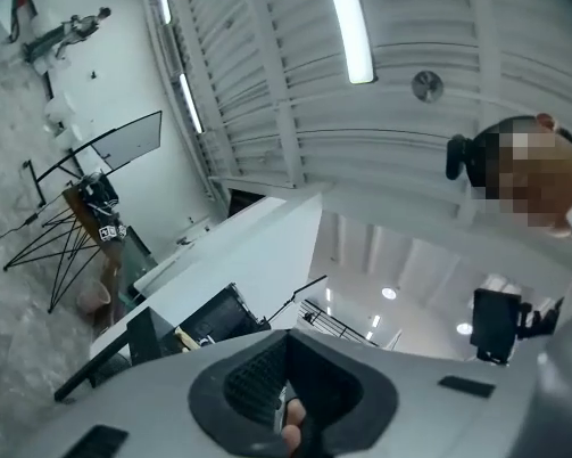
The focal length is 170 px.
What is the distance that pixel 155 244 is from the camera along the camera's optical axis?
3.987 meters

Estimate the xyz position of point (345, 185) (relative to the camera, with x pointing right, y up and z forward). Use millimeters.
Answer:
(699, 527, 1977)

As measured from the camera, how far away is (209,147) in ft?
12.211

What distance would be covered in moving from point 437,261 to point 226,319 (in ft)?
18.122

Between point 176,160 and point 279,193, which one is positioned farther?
point 176,160

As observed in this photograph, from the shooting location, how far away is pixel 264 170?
2903mm

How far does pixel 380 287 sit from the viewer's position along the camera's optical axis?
19.468ft

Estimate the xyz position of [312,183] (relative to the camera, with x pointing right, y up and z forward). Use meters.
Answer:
(0.341, 0.592, 2.227)

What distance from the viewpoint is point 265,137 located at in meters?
2.456

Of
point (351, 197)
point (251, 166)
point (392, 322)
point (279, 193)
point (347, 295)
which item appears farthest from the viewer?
point (347, 295)

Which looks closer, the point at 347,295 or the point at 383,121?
the point at 383,121

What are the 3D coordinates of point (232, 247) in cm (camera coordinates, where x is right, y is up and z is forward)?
(-45.4, -15.6, 141.8)

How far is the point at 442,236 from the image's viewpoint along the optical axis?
1.185 m

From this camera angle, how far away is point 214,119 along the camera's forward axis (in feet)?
9.782

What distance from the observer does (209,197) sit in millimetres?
4683

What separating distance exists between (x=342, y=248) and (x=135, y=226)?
266.32 inches

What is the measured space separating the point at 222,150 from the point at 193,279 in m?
2.861

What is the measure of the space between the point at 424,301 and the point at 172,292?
7.120 m

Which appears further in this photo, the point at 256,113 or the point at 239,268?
the point at 256,113

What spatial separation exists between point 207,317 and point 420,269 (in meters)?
5.859

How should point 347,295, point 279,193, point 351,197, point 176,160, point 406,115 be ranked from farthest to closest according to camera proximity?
1. point 347,295
2. point 176,160
3. point 279,193
4. point 351,197
5. point 406,115

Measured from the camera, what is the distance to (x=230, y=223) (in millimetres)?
2222

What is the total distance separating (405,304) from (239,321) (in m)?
6.247
